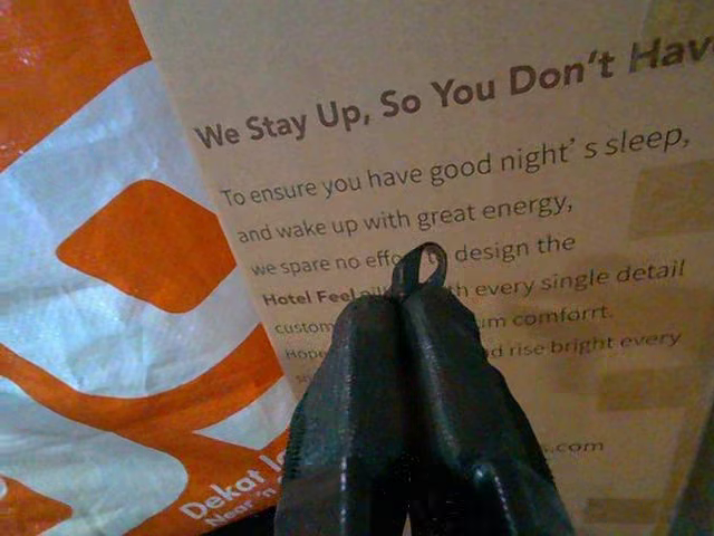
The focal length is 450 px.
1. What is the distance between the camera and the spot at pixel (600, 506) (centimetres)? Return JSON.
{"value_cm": 20.3}
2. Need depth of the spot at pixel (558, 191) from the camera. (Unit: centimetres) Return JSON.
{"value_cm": 12.3}
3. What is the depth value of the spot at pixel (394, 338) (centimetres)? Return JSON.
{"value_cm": 7.7}
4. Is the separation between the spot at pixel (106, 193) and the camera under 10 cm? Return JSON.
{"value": false}
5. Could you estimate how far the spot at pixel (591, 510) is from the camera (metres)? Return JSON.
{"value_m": 0.206}
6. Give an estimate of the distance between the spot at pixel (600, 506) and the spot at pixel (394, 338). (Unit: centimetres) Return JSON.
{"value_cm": 19.1}
